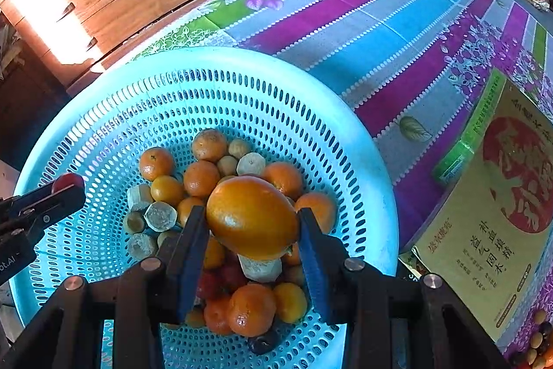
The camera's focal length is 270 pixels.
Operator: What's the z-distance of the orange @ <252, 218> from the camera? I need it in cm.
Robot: 10 cm
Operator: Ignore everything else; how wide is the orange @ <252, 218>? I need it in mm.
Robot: 39 mm
